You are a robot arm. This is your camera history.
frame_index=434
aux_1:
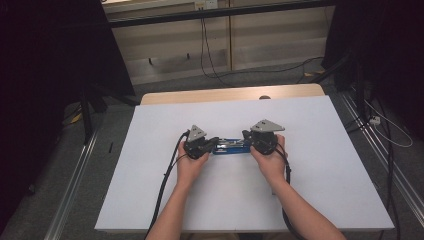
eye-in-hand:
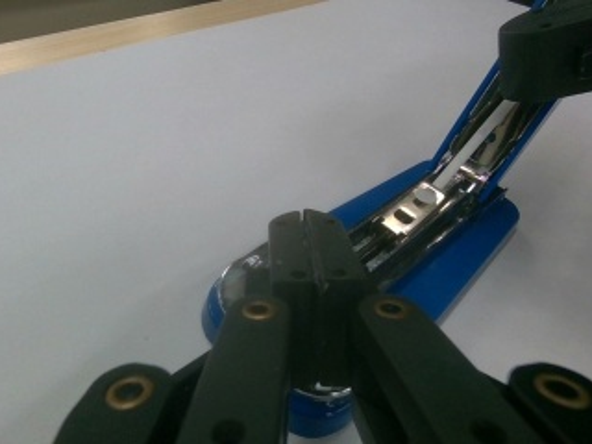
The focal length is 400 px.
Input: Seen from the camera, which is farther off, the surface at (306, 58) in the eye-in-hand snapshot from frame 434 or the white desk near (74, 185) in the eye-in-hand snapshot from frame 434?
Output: surface at (306, 58) in the eye-in-hand snapshot from frame 434
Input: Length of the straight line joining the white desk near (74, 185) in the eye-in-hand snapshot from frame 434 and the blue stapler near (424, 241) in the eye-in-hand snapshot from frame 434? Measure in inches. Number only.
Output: 5.6
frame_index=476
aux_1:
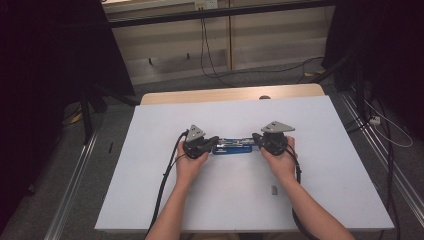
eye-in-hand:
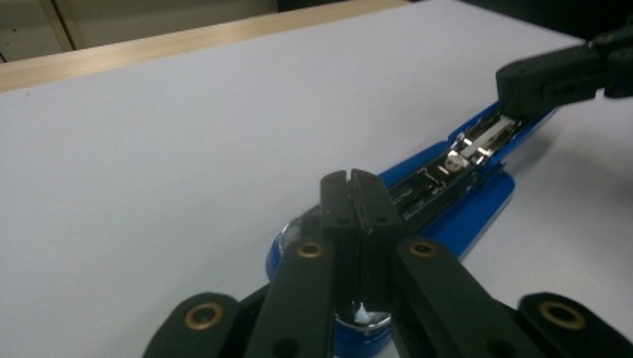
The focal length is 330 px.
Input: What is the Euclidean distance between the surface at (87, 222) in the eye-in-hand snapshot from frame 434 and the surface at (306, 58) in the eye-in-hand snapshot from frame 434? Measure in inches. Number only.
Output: 7.8
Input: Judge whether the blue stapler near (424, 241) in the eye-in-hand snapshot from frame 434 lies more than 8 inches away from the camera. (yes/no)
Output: No.
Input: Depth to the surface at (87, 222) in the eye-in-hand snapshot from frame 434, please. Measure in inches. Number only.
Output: 6.1
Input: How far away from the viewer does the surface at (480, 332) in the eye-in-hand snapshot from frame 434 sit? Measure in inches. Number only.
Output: 5.6
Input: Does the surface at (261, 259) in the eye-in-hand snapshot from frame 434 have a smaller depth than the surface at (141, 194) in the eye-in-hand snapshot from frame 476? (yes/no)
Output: Yes.
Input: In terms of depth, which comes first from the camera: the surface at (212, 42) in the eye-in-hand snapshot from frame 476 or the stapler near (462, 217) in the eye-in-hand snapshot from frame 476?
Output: stapler near (462, 217) in the eye-in-hand snapshot from frame 476
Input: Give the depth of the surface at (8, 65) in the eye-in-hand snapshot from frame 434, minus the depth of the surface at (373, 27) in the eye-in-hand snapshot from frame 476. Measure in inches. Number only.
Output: -3.6
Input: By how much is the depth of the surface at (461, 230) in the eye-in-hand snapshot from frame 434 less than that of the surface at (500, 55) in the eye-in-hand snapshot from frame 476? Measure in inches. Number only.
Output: 7.0
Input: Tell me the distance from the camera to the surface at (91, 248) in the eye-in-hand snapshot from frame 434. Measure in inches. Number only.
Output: 5.7
